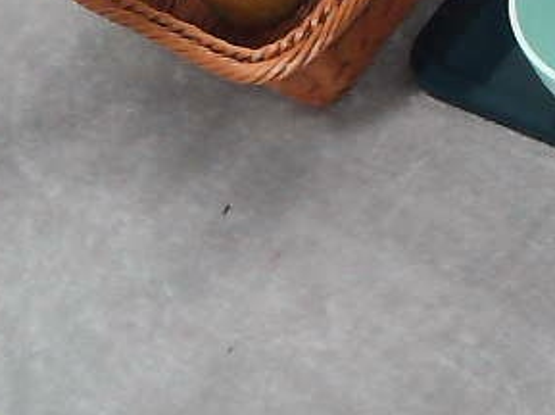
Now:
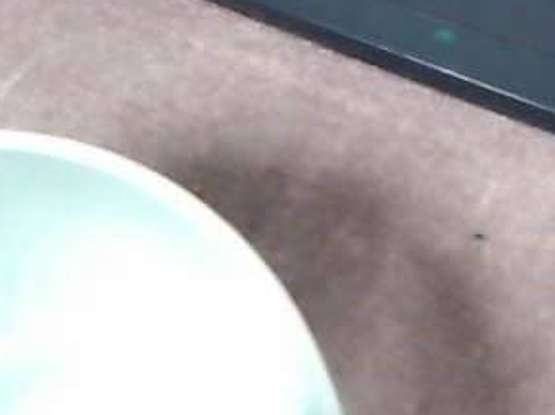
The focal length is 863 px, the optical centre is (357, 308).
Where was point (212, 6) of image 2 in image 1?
[525, 136]
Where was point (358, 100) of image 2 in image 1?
out of view
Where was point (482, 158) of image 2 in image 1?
out of view
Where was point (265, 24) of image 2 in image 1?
[551, 144]
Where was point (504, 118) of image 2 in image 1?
out of view
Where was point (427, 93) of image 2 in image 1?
out of view
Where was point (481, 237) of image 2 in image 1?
out of view
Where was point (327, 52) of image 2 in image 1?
out of view
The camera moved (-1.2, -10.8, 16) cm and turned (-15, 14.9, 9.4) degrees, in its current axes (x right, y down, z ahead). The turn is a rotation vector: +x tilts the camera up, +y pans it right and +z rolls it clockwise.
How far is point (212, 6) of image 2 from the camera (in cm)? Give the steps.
Match in image 1: (525, 136)
Lens distortion: small
With the camera's turn undone = (525, 136) rotated by (15, -14.9, -9.4) degrees = (251, -123)
Disparity in y = -123 − 6 = -129 px
Pixels from centre = -123 − 308 = -431 px
Depth = (focal length × move down − pixels from centre × move ahead) ÷ disparity = (863 × (-10.8) − (-431) × 16) ÷ (-129) = (-9320.4 − (-6896)) ÷ (-129) = -2424.4 ÷ (-129) = 18.8 cm
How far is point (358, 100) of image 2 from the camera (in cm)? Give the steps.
Match in image 1: out of view, so can't triangulate
Depth by eye ≈ 17.9 cm
